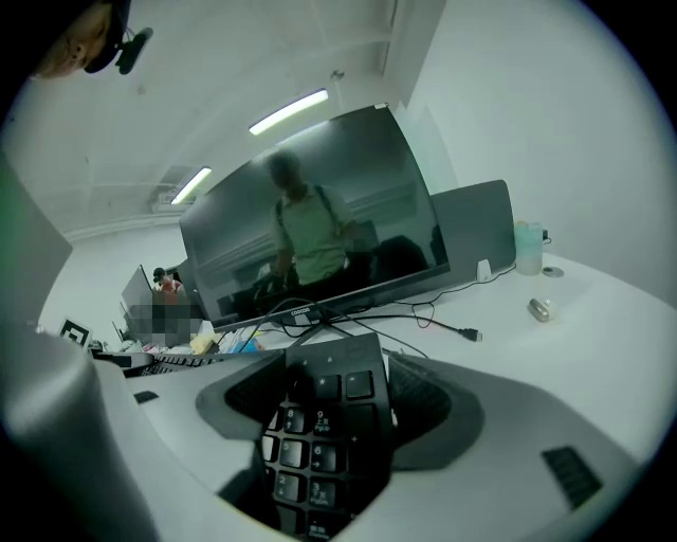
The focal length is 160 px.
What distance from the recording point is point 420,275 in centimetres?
26.7

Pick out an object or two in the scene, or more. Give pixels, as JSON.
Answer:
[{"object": "keyboard", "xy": [324, 434]}]

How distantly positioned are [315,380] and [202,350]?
25.63 inches

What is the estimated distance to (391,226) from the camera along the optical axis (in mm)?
261

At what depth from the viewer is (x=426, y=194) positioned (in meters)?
0.241

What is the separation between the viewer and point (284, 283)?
1.022 feet

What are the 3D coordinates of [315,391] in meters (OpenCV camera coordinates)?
(-0.014, 0.078, 0.090)

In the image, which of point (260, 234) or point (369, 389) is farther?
point (260, 234)

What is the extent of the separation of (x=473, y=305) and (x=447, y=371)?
0.326m

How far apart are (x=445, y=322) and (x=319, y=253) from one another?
287 mm

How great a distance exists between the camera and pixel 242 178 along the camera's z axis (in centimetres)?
28.6

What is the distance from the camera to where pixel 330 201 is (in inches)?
10.62

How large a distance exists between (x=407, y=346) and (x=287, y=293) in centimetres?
25.6

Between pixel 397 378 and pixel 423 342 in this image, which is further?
pixel 423 342

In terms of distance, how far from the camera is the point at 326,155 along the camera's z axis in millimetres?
254

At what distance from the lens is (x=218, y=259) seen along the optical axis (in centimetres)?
32.9

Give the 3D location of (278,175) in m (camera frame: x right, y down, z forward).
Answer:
(-0.115, -0.191, 0.274)

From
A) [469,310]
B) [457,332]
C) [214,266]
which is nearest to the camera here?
[457,332]
